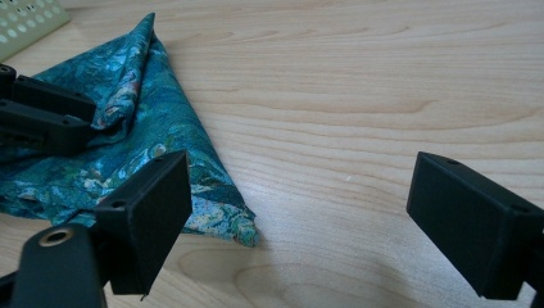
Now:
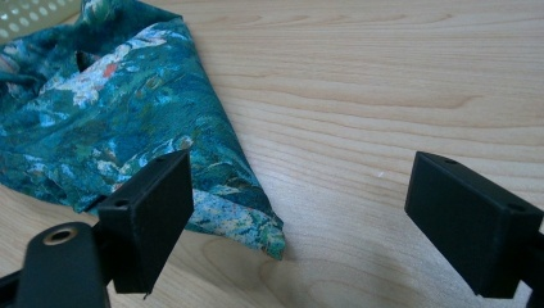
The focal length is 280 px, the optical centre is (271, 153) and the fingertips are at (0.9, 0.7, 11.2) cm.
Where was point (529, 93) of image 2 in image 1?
[478, 96]
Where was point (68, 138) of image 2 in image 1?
[56, 162]
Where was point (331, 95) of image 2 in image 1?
[301, 105]
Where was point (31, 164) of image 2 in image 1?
[22, 189]
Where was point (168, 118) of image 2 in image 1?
[144, 132]
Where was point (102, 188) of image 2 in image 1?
[87, 203]
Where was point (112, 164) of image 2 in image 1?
[96, 181]
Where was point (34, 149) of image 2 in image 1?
[24, 175]
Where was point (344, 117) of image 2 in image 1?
[313, 126]
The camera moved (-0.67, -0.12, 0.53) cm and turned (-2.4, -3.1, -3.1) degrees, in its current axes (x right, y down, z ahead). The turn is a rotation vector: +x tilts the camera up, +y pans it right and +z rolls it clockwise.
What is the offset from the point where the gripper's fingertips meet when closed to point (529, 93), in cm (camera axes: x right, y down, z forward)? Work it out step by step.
In image 1: (478, 96)
Lens distortion: small
Corrected for the turn = (478, 96) rotated by (2.4, 3.1, 3.1) degrees = (508, 93)
Parallax in x = 508 - 529 = -21 px
Pixels from centre = 508 - 271 = 237 px
Depth = (focal length · move right - pixels from centre · move ahead) / parallax = (280 · (-0.67) - 237 · 0.53) / (-21) = (-187.6 - 125.61) / (-21) = -313.21 / (-21) = 14.9 cm
Right of the camera = (x - centre x) · depth / focal length = (529 - 271) · 14.9 / 280 = 13.7 cm
Down from the camera = (y - centre y) · depth / focal length = (93 - 153) · 14.9 / 280 = -3.2 cm
Offset = (right, down, depth) - fingertips = (13.7, -3.2, 14.9) - (0.9, 0.7, 11.2) = (12.8, -3.9, 3.7) cm
Between the fingers? no
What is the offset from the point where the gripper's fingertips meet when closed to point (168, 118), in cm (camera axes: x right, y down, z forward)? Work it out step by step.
In image 1: (144, 132)
Lens distortion: small
Corrected for the turn = (144, 132) rotated by (2.4, 3.1, 3.1) degrees = (163, 114)
Parallax in x = 163 - 168 = -5 px, too small to triangulate
Estimated depth ≈ 15.0 cm
Right of the camera = (x - centre x) · depth / focal length = (168 - 271) · 15.0 / 280 = -5.5 cm
Down from the camera = (y - centre y) · depth / focal length = (118 - 153) · 15.0 / 280 = -1.9 cm
Offset = (right, down, depth) - fingertips = (-5.5, -1.9, 15.0) - (0.9, 0.7, 11.2) = (-6.4, -2.6, 3.8) cm
Between the fingers? no
